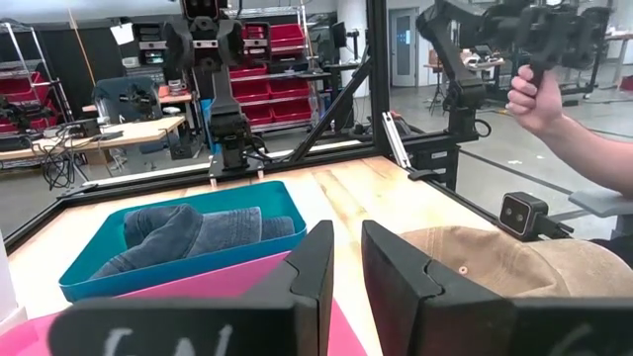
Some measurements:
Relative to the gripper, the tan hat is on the right.
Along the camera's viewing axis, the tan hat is 11.2 inches out.
